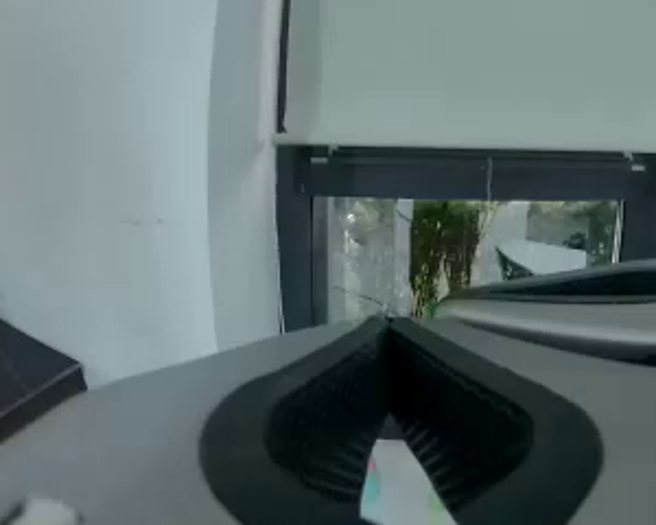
[INFO] viewer distance to the spot at 217,322: 46.1cm
[INFO] the spot at 624,191 camera depth: 51.3cm
[INFO] farther object (the spot at 97,51 | the spot at 541,114): the spot at 541,114
[INFO] depth of the spot at 305,156: 61.2cm
[INFO] viewer distance to the spot at 143,51: 35.7cm
[INFO] depth reading for the spot at 219,5: 32.0cm
[INFO] the spot at 541,114 ↔ the spot at 217,322 distance: 59.3cm
